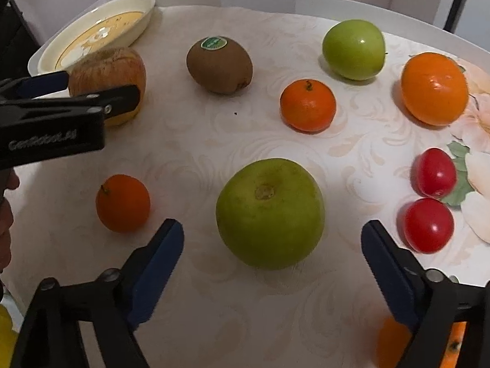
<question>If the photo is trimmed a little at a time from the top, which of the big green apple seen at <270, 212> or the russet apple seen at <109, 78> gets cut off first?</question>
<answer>The russet apple.</answer>
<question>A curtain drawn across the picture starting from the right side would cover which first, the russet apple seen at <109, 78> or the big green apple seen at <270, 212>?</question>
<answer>The big green apple.</answer>
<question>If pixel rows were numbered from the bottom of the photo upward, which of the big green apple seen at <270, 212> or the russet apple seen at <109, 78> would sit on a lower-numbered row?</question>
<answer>The big green apple.</answer>
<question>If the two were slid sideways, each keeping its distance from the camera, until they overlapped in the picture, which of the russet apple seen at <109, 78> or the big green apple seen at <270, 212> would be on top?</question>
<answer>The big green apple.</answer>
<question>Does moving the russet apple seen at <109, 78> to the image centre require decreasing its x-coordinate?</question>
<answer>No.</answer>
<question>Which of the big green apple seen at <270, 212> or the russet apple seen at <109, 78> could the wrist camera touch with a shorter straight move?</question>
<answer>The big green apple.</answer>
